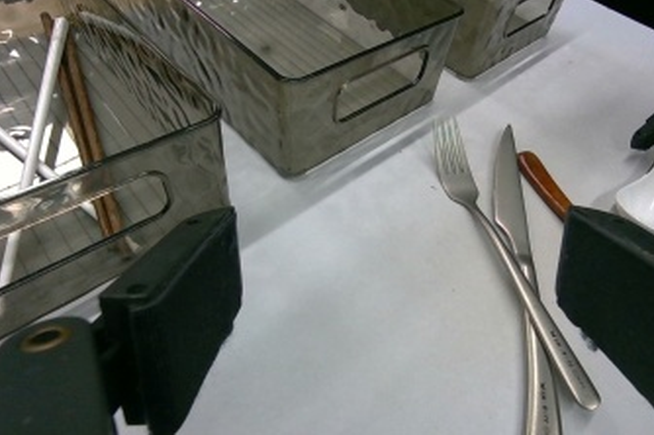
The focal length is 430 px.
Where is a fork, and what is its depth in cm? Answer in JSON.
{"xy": [451, 157], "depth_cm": 30.5}
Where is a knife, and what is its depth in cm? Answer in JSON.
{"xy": [543, 388], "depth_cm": 20.7}
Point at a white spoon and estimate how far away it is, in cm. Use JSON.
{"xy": [645, 196], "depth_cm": 29.3}
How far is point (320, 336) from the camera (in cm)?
21.3
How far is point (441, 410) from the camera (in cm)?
19.9
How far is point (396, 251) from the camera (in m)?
0.25
